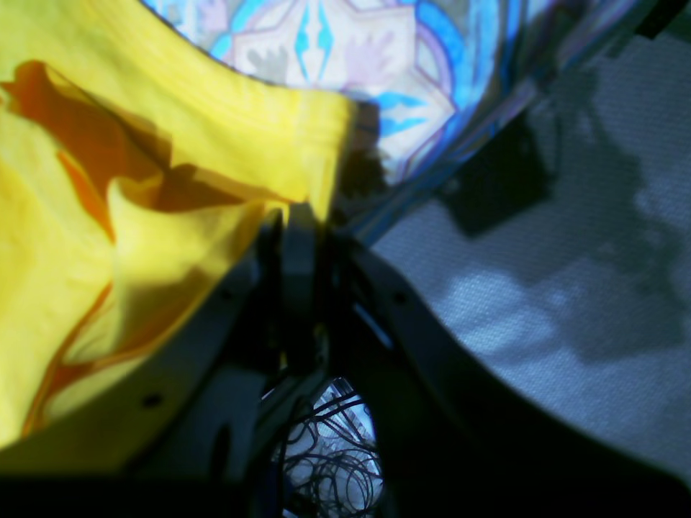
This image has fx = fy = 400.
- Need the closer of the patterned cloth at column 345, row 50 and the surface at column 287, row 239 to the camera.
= surface at column 287, row 239
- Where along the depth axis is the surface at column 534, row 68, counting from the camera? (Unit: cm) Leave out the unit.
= 11.1
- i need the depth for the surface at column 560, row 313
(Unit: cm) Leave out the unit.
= 68.9
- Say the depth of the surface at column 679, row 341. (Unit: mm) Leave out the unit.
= 655
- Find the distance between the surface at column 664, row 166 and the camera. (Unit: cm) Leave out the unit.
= 63.6
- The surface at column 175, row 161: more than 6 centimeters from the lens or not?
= Yes.
